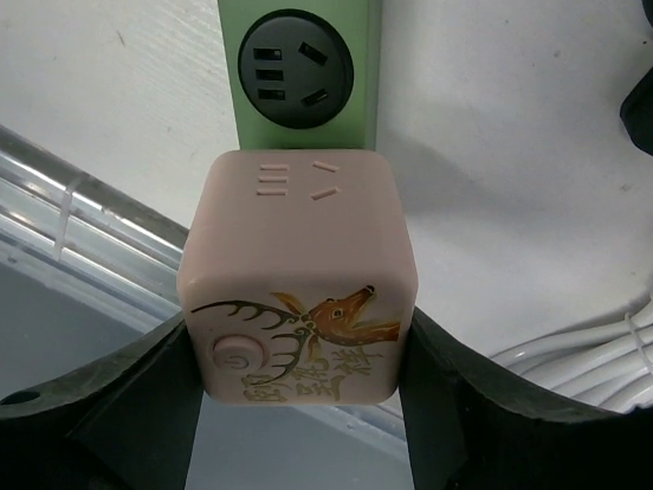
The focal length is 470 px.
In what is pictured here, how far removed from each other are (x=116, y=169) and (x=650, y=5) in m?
0.213

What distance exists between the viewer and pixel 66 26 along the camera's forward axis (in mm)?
182

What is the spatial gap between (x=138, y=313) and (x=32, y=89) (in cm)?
14.3

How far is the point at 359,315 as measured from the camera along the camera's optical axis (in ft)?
0.367

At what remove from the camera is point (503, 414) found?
2.41 inches

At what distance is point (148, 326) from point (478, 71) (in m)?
0.244

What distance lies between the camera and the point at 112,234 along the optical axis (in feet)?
0.824

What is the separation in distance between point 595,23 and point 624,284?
11.5 cm

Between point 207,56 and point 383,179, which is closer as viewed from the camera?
point 383,179

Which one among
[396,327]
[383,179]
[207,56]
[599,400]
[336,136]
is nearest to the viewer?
[396,327]

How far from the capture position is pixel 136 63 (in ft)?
0.609

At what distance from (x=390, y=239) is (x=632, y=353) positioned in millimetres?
151

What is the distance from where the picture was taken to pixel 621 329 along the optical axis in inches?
8.09

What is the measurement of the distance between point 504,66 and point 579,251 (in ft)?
0.291

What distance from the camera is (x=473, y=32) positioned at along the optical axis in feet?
0.506

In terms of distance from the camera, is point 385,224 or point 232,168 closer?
point 385,224

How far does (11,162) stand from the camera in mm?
233

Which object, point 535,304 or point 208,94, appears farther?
point 535,304

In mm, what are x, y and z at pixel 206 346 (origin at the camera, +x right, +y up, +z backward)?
(-31, -26, -119)

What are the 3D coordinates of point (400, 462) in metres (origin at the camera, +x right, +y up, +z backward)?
(0.055, -0.162, -0.345)

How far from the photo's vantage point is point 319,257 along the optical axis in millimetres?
107

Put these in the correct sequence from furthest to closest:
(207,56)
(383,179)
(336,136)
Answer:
(207,56), (336,136), (383,179)

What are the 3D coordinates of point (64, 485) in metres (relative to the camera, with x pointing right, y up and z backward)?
(-0.037, -0.034, -0.064)
